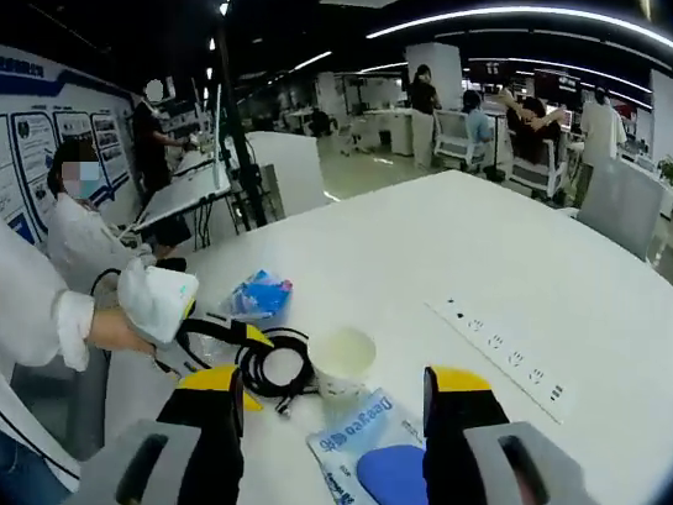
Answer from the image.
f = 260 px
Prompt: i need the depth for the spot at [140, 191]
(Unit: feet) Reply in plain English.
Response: Roughly 11.3 feet.

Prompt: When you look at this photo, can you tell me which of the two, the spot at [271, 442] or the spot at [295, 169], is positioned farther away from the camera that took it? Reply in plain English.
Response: the spot at [295, 169]

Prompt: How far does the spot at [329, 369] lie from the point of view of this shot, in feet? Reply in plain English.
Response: The spot at [329, 369] sits about 0.8 feet away.

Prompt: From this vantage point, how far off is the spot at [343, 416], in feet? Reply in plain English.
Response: Depth: 0.8 feet.

